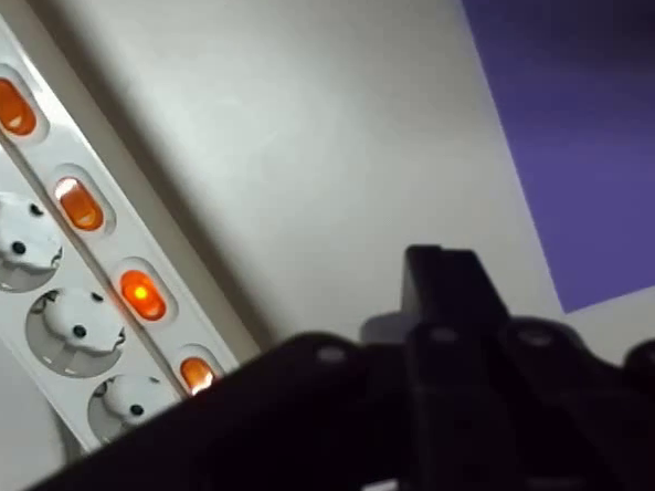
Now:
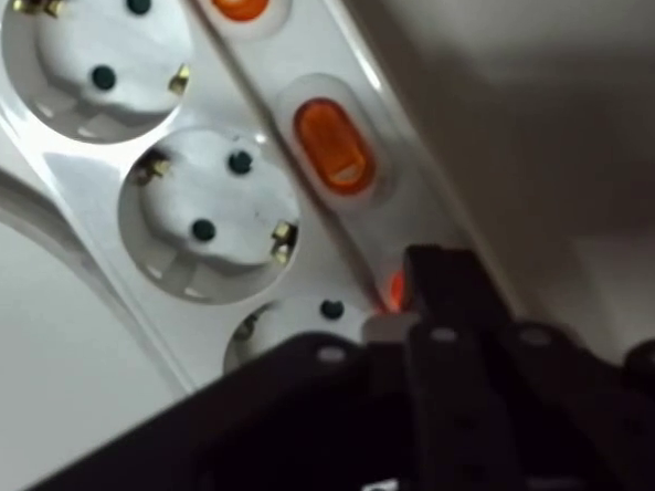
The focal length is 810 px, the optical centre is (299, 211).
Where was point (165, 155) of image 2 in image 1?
out of view
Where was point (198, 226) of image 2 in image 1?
[15, 245]
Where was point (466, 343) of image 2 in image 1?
on the gripper
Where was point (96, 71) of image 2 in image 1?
out of view
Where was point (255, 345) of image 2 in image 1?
[50, 316]
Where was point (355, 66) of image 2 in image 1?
[87, 159]
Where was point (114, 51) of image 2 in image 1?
out of view
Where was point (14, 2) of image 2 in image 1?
out of view
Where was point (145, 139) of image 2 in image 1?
out of view
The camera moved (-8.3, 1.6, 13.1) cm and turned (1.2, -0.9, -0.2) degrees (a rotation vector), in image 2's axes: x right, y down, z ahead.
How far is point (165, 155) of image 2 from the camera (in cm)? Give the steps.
Match in image 1: out of view, so can't triangulate
Depth ≈ 18.4 cm
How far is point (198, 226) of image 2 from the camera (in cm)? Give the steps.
Match in image 1: (15, 245)
Lens distortion: small
Corrected for the turn = (15, 245) rotated by (-1.2, 0.9, 0.2) degrees = (29, 261)
Parallax in x = 29 - 198 = -169 px
Pixels from centre = 29 - 299 = -270 px
Depth = (focal length · move right - pixels from centre · move ahead) / parallax = (810 · (-8.3) - (-270) · 13.1) / (-169) = (-6723 - (-3537)) / (-169) = -3186 / (-169) = 18.9 cm
